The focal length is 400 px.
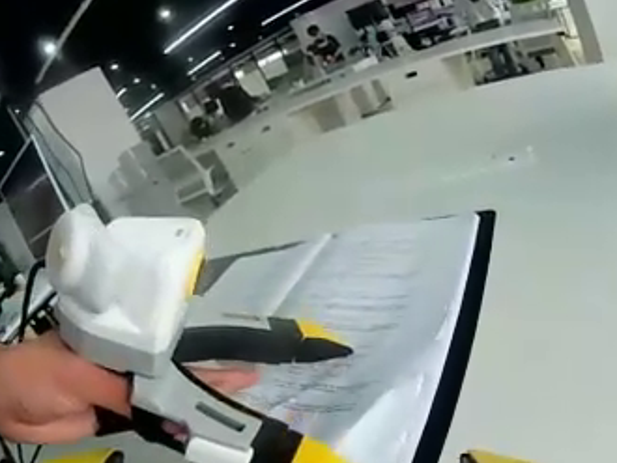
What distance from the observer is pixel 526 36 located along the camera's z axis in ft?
6.16

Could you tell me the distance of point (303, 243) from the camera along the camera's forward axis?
0.52 metres

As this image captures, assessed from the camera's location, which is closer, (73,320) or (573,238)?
(73,320)

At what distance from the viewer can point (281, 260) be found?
1.656 ft

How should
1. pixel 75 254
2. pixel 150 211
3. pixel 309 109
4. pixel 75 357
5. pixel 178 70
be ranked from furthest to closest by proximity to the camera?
pixel 178 70, pixel 150 211, pixel 309 109, pixel 75 357, pixel 75 254

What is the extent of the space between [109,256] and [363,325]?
21.1cm

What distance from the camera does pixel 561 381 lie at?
18.6cm

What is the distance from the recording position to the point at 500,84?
2.890 ft

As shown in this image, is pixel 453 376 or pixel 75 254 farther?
pixel 453 376

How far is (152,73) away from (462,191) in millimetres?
5276

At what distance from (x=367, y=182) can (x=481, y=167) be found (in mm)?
202

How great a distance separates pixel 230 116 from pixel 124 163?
1598mm

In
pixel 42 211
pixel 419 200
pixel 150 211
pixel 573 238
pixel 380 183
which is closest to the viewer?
pixel 573 238

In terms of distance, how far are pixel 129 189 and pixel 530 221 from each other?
425.3 cm

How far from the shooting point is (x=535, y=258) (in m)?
0.29

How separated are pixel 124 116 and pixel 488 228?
5.04m

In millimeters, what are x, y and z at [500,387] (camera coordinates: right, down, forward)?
(119, 90, 206)

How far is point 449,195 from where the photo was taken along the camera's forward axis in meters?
0.46

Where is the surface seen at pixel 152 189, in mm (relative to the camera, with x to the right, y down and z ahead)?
(-1555, -457, 3755)

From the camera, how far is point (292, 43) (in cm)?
523.0

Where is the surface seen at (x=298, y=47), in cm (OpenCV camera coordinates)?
(-10.9, -266.1, 525.2)

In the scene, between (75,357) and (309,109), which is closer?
(75,357)

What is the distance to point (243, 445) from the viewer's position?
0.17m
